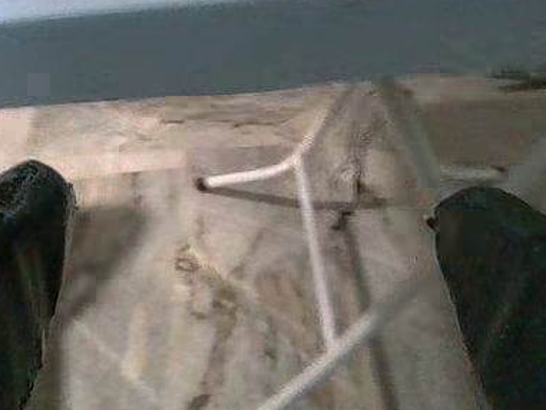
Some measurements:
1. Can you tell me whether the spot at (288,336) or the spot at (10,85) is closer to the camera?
the spot at (10,85)
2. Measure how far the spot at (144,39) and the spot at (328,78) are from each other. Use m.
0.070 metres
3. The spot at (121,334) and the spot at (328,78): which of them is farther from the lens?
the spot at (121,334)
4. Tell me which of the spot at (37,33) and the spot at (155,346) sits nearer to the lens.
the spot at (37,33)
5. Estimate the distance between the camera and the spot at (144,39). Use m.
0.208 metres
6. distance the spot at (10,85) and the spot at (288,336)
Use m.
0.761 metres
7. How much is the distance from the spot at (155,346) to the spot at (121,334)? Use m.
0.063 metres
